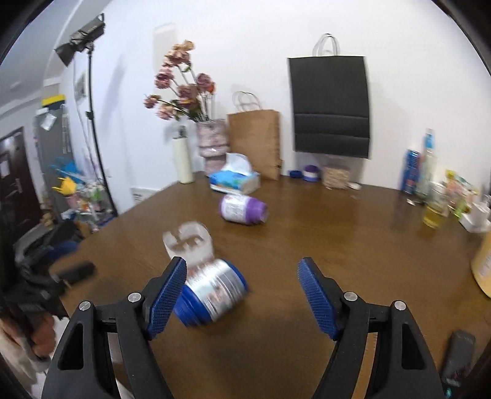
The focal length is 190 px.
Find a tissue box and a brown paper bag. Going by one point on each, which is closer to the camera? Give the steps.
Tissue box: at (227, 182), depth ~ 58.6 cm
Brown paper bag: at (254, 130), depth ~ 66.8 cm
Comparison: 58.6 < 66.8
Answer: tissue box
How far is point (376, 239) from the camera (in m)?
0.34
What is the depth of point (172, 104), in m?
0.65
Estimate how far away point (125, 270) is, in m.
0.32
